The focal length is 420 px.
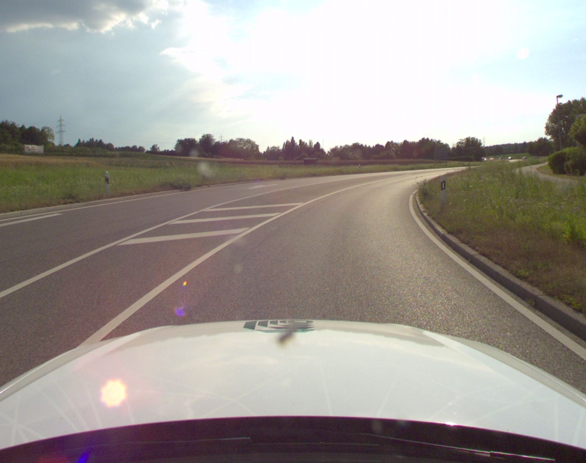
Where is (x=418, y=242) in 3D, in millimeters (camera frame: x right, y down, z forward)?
(2386, 171, 8467)

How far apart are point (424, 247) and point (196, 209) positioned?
8.10 m

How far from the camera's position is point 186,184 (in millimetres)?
21469

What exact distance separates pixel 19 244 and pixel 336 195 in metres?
13.4

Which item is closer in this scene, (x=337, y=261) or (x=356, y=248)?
(x=337, y=261)

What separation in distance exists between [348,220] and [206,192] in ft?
37.3

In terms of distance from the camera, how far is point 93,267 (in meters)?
6.06

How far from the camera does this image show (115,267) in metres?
6.13

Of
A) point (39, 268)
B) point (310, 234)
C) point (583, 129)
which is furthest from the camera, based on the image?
point (583, 129)

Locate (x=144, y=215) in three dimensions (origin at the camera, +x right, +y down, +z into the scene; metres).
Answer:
(-4.30, -0.49, 12.09)

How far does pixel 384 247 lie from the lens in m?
7.92

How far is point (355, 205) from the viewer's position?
1495cm

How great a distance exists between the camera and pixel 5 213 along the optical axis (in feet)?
36.3

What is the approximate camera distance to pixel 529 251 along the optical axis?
6.38 m

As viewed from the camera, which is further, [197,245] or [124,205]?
[124,205]

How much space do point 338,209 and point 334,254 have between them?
659 centimetres

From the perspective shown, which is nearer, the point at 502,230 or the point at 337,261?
the point at 337,261

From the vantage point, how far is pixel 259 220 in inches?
439

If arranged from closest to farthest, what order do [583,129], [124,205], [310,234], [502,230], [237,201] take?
[502,230] < [310,234] < [124,205] < [237,201] < [583,129]

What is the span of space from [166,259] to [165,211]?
6550 mm

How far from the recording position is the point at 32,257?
6598mm

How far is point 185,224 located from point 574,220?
7913 mm

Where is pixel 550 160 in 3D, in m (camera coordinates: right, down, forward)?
(20.67, -5.80, 34.76)
